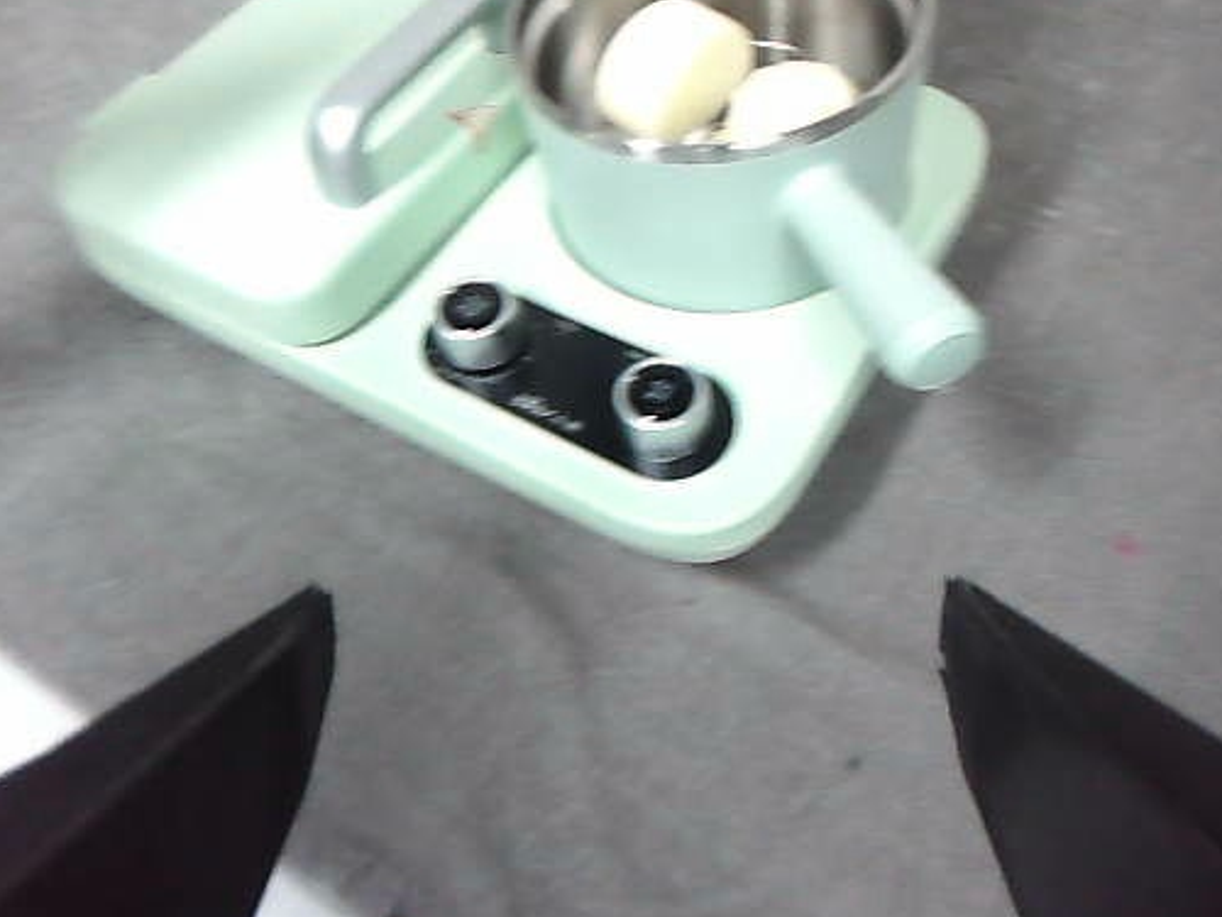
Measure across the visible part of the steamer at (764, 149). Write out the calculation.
Real size ≈ 13.2 cm
Edges: (550, 180), (910, 128)
Size in pixels = √((910 - 550)² + (180 - 128)²) = 364 px
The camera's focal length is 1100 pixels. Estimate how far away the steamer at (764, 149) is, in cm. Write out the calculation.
Depth = focal length · real size / size in pixels = 1100 · 13.2 / 364 = 39.9 cm
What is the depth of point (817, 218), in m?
0.377
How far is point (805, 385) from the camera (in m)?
0.403
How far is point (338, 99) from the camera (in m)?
0.432
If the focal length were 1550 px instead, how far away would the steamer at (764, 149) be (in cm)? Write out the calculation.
Depth = focal length · real size / size in pixels = 1550 · 13.2 / 364 = 56.2 cm
